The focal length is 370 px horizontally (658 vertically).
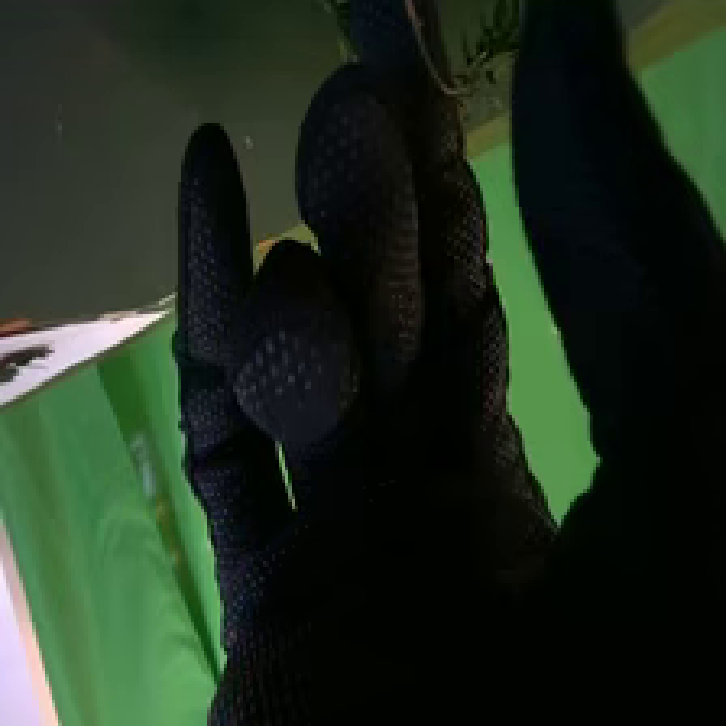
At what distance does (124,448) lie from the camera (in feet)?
2.87

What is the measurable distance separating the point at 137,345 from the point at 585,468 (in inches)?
42.15

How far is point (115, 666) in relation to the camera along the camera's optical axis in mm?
928

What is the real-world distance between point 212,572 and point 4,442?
515mm

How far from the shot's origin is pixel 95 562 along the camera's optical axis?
901 mm

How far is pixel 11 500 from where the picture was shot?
88.1 centimetres

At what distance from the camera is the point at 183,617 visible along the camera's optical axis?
913 millimetres

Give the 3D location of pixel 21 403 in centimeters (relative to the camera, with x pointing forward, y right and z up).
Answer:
(87.0, -82.8, -5.9)

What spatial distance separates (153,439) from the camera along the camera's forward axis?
0.90 meters

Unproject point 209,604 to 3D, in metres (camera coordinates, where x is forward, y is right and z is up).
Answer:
(0.918, -0.398, -0.347)

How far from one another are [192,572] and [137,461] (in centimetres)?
20.3

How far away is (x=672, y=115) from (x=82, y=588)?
149.5cm

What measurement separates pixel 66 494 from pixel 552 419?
3.828ft

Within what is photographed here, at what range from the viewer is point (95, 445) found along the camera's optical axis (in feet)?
2.88

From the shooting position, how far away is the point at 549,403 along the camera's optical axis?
815 mm

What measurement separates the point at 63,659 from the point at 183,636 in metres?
0.32

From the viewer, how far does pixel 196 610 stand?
92.1cm

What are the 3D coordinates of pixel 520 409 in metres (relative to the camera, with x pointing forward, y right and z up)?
(0.817, 0.343, -0.063)
